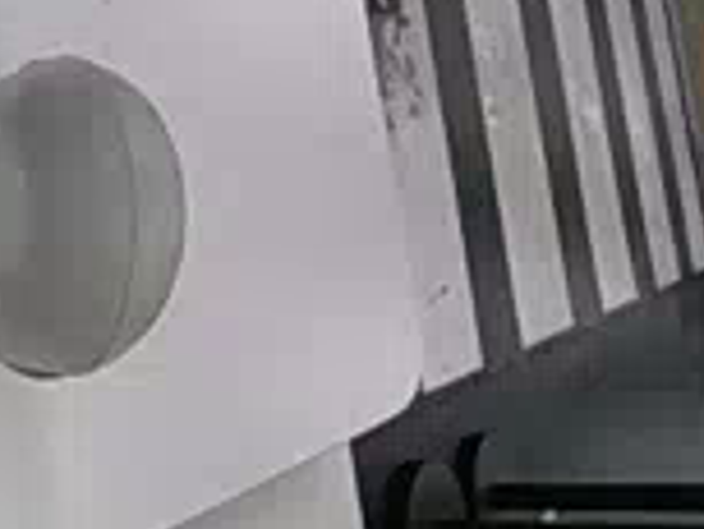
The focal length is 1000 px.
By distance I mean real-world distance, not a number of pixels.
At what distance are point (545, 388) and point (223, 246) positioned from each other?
9.587 feet

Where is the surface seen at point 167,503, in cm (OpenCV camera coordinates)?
(-6.3, 8.1, 33.8)

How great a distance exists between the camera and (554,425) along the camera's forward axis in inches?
127.03

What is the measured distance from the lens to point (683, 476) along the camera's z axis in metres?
4.67

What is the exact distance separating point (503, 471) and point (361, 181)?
2413 millimetres

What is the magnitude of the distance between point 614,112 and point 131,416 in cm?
440.7

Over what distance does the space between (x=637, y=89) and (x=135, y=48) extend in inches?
194.14

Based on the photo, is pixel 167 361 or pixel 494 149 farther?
pixel 494 149

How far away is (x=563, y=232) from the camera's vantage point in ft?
11.87

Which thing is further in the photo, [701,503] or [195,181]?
[701,503]

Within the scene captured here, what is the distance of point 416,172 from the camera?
8.405ft

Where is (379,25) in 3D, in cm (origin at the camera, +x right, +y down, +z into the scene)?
(6.0, -58.7, 248.9)

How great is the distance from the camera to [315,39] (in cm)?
47.3

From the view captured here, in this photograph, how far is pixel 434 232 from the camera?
260.9 cm

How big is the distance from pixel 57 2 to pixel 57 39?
0.043ft

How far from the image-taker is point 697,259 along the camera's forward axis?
5689 millimetres

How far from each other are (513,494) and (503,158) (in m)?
1.04

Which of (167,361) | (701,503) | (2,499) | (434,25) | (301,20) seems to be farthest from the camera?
(434,25)

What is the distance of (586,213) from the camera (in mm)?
3889

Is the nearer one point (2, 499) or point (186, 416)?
point (2, 499)

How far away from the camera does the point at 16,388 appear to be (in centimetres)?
28.1

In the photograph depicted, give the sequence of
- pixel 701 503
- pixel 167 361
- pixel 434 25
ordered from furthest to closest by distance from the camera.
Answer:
pixel 434 25 → pixel 701 503 → pixel 167 361

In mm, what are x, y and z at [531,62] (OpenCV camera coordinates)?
(588, -694, 3580)
